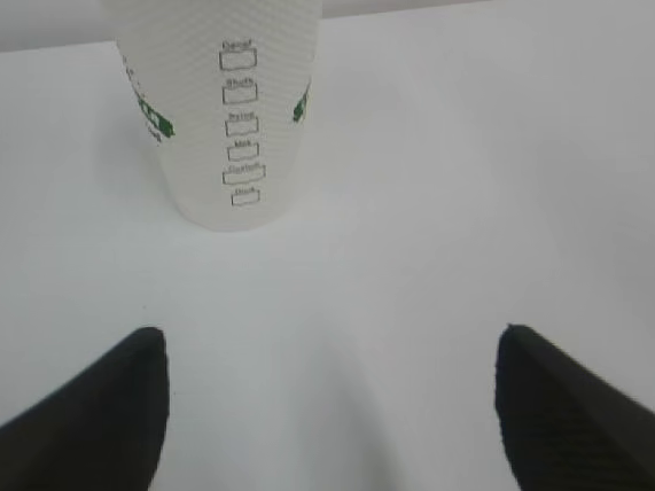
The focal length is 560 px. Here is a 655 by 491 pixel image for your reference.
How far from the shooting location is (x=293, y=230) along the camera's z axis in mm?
256

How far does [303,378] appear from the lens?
20.6 centimetres

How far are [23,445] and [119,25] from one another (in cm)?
14.7

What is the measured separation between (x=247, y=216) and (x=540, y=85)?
0.215 meters

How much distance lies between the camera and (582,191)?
282 millimetres

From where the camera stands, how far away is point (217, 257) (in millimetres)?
242

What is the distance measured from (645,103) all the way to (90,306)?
32.4 cm

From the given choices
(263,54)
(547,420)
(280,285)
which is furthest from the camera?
(280,285)

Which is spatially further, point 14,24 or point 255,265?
point 14,24

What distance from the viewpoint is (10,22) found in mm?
355

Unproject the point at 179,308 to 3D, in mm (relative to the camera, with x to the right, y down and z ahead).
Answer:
(-58, 25, 224)

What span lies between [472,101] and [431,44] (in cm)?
7.1

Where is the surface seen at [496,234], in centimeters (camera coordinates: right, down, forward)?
(7.7, -0.5, 25.9)

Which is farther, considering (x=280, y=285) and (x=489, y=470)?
(x=280, y=285)

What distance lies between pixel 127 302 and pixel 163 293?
0.045 ft

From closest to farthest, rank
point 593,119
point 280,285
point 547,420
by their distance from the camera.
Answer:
point 547,420 → point 280,285 → point 593,119

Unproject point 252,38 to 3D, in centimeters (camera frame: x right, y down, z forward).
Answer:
(-2.3, -6.5, 17.5)

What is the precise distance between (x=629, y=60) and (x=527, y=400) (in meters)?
0.354

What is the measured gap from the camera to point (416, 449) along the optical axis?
190 mm

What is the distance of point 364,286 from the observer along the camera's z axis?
0.235m

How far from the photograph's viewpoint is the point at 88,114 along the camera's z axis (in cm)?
30.8

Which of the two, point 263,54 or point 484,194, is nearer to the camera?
point 263,54

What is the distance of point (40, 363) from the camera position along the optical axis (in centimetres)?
20.4
